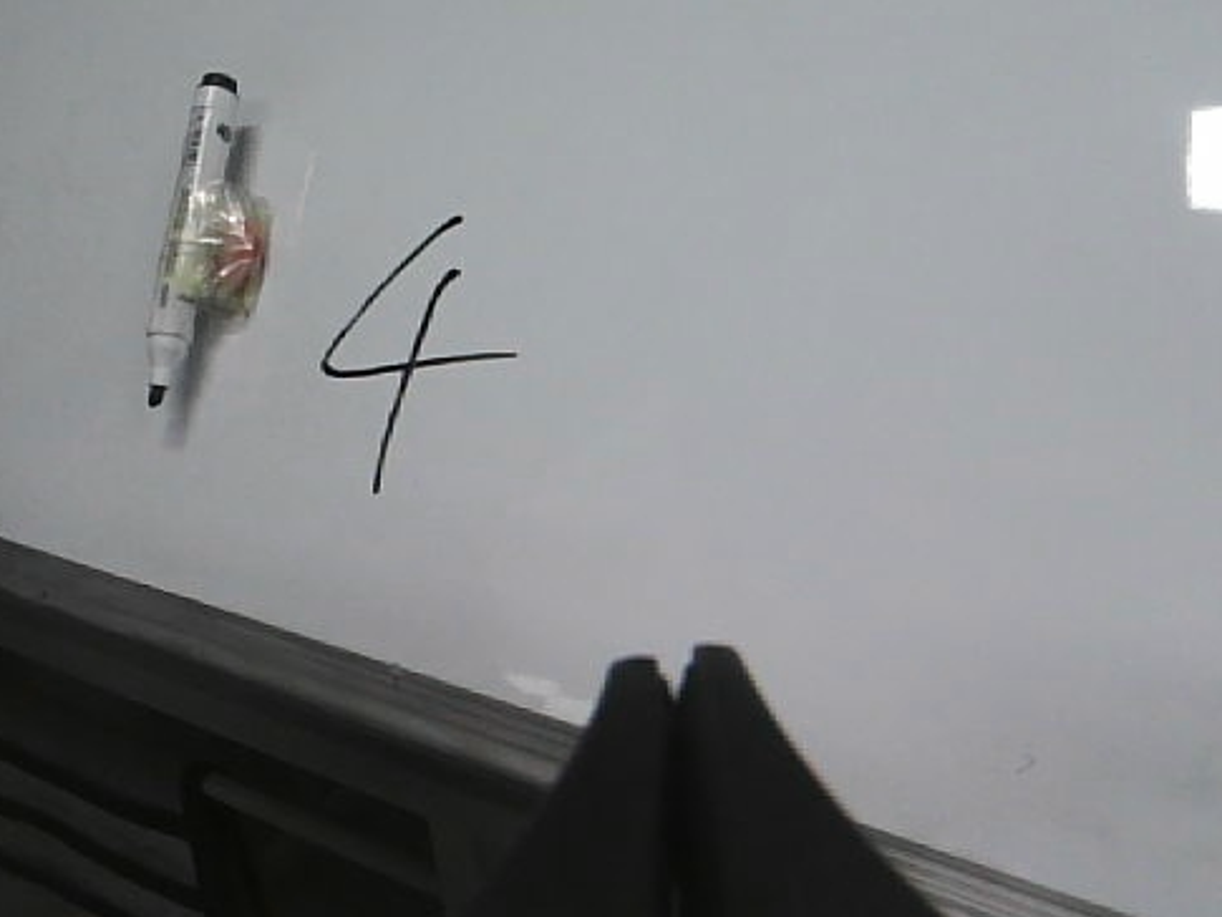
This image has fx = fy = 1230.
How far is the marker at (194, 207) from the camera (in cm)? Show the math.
True span ≈ 12.9 cm
Endpoints: (155, 407), (220, 74)
Span in pixels = √((220 − 155)² + (407 − 74)²) = 339 px
Distance from the camera = focal length × true span ÷ span in pixels = 1230 × 12.9 ÷ 339 = 46.8 cm
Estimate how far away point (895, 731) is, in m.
0.300
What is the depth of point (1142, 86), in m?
0.314
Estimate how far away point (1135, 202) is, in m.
0.307
